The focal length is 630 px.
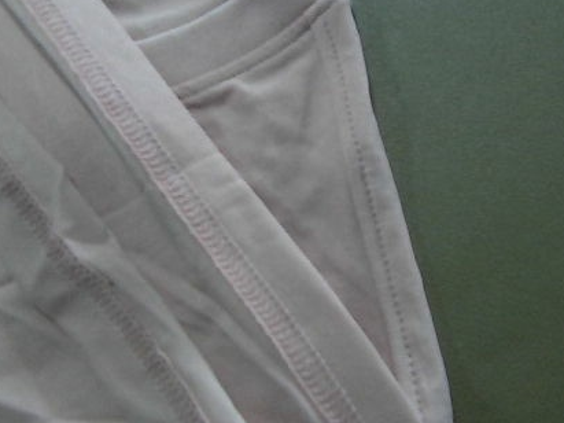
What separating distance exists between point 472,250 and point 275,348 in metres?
0.057

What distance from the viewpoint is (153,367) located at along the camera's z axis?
0.174 metres

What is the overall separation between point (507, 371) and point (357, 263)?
0.045 metres

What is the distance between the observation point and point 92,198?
183mm

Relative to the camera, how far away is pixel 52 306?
181 mm

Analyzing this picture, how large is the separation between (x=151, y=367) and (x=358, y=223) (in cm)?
6.7

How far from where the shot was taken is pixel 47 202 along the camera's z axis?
7.25 inches

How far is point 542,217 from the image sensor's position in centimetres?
15.7

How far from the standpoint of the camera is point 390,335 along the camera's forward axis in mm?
161

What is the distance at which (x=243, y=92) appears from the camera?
0.584 ft

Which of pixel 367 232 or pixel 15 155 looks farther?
pixel 15 155

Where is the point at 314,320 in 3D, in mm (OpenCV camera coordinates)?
(9, 28, 166)

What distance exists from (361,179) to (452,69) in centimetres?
3.9

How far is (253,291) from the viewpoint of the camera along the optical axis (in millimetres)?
170

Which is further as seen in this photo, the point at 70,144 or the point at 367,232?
the point at 70,144

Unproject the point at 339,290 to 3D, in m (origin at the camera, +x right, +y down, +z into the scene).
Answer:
(0.015, 0.021, 0.166)

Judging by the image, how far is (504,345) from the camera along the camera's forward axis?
0.155 metres

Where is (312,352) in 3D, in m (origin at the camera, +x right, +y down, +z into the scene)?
(0.008, 0.036, 0.165)

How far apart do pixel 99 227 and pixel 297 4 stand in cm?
8.3

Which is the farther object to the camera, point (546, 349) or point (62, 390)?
point (62, 390)
